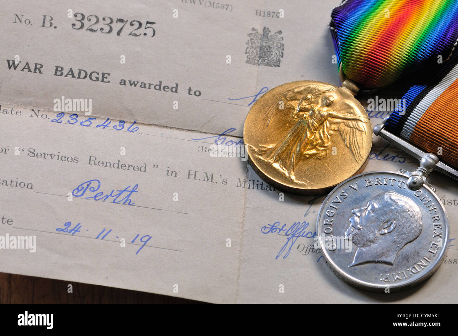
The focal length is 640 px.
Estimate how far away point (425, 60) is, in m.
0.18
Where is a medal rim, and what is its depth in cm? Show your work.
Location: (380, 286)
Edges: (320, 242), (445, 251)
Size in pixels = √((445 - 320)² + (251 - 242)²) = 125 px
Real size ≈ 3.4 cm
Depth = focal length × real size / size in pixels = 640 × 3.4 / 125 = 17.4 cm
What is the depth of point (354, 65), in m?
0.19
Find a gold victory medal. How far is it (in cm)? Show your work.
Location: (307, 136)
Edges: (243, 137), (371, 134)
Size in pixels = √((371 - 243)² + (137 - 134)²) = 128 px
Real size ≈ 3.7 cm
Depth = focal length × real size / size in pixels = 640 × 3.7 / 128 = 18.5 cm
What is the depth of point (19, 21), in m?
0.20
